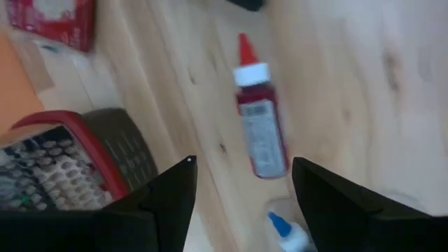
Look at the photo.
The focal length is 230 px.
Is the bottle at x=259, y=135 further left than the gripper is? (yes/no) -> No
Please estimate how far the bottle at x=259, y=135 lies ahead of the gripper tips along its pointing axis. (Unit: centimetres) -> Around 7.6 centimeters
